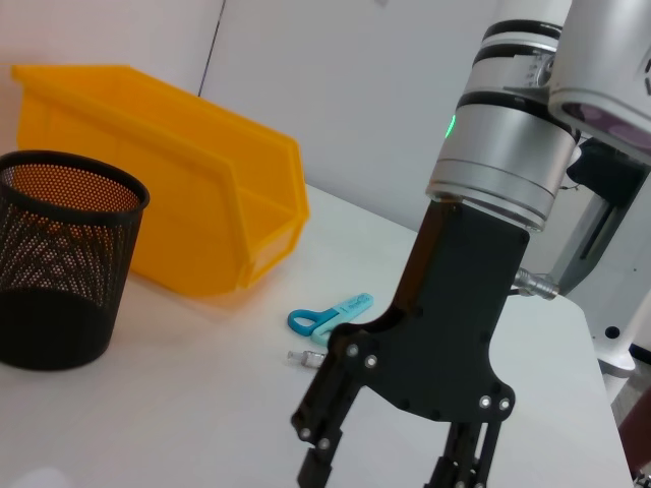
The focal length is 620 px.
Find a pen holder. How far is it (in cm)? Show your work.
Pixel: (51, 327)
Edges: (74, 155), (74, 366)
Apparent size = 366 - 155 = 211 px
Physical size ≈ 12.7 cm
Distance = focal length × physical size / apparent size = 620 × 12.7 / 211 = 37.3 cm
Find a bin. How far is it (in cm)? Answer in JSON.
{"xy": [227, 214], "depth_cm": 43.6}
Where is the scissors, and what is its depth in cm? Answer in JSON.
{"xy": [323, 320], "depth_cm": 50.9}
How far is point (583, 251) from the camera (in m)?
2.08
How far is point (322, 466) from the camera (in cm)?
24.3
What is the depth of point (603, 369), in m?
2.13
